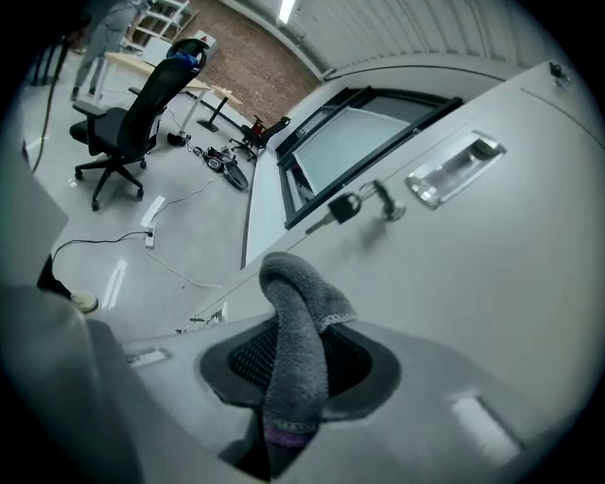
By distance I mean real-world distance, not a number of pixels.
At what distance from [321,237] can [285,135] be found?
12.140ft

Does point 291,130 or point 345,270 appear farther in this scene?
point 291,130

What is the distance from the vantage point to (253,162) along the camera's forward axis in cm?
270.4

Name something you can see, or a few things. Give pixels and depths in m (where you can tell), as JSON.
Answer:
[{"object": "cloth", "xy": [297, 339], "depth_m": 0.072}, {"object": "door", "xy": [492, 274]}]

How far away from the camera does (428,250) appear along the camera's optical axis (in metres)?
0.080

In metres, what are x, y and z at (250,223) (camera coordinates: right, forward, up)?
(-0.568, 1.498, 0.198)

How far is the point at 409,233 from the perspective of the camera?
0.093 meters

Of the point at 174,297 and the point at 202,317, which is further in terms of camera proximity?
the point at 174,297

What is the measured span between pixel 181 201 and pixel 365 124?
2237 millimetres

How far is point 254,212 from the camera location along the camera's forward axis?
156.0 cm

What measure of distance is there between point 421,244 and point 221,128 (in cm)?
405.6

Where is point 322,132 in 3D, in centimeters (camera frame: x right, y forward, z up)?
(33.5, 207.9, 185.9)

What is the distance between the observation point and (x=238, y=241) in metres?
1.356

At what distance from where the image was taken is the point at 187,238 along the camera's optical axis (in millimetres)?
958

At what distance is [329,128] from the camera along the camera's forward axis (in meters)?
1.994

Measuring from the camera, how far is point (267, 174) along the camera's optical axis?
206.2 cm

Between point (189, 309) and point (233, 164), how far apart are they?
202.4cm
